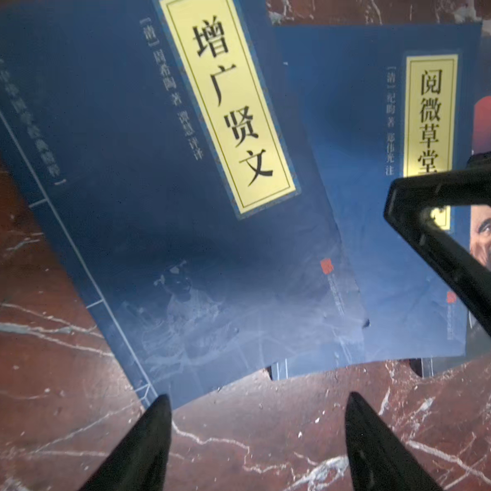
After mirroring the image left-to-right, is the blue book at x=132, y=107 on the left or right side?
right

Suppose a robot drags the blue book a little to the right. Relative to the image, is that toward the centre or away from the centre?
toward the centre

